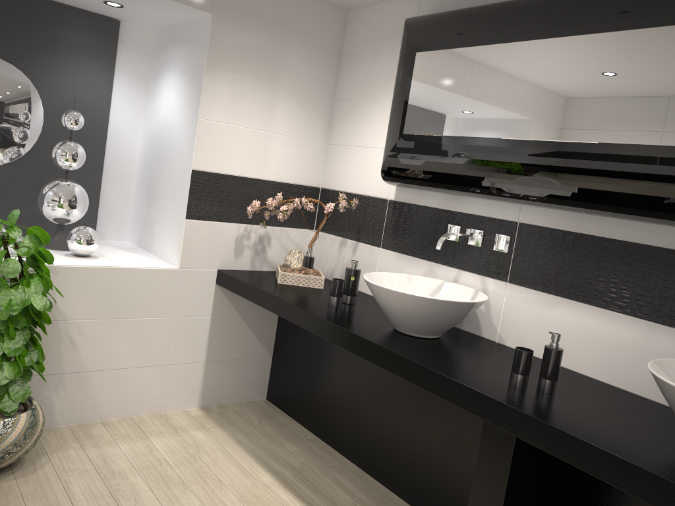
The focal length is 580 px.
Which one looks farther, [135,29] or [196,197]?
[135,29]

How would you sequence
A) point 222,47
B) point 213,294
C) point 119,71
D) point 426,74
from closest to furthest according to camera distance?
1. point 426,74
2. point 222,47
3. point 213,294
4. point 119,71

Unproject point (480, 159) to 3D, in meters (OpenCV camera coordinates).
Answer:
(0.61, -0.32, 2.50)

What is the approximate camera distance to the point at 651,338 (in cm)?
215

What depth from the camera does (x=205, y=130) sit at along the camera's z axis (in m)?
3.23

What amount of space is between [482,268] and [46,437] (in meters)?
2.28

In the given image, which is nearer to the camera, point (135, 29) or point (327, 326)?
point (327, 326)

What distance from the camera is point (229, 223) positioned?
341cm

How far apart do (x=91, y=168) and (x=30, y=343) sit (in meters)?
1.37

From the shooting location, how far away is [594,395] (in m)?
2.09

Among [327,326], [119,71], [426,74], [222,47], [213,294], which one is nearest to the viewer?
[327,326]

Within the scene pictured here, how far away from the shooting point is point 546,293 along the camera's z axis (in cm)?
250

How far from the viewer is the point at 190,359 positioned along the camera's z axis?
3.40 metres

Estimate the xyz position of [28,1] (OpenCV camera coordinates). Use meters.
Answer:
(-1.76, -1.32, 3.32)

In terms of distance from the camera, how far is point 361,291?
3.41 meters

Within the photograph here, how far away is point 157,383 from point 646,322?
8.18ft

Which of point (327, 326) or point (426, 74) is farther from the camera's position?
point (426, 74)

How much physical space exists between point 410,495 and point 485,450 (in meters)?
1.02

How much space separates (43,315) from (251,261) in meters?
1.25

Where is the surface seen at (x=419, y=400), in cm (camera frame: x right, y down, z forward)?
(39, 79, 276)

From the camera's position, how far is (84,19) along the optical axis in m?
3.51

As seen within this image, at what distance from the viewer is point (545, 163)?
2260mm

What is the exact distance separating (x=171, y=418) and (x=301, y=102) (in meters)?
2.00
